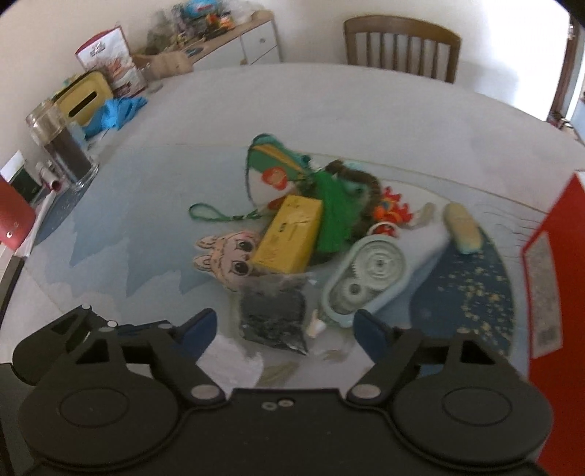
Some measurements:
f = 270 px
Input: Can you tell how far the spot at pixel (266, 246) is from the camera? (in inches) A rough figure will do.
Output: The depth is 8 inches.
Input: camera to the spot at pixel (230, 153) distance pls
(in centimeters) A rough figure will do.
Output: Approximately 33 centimeters.
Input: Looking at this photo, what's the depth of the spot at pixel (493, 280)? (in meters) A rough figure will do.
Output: Close to 0.19 meters.
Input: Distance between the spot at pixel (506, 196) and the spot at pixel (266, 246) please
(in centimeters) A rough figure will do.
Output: Around 27 centimeters, point to point.
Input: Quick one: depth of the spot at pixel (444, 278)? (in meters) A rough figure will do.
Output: Close to 0.20 meters.
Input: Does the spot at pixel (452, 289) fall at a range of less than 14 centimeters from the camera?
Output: No
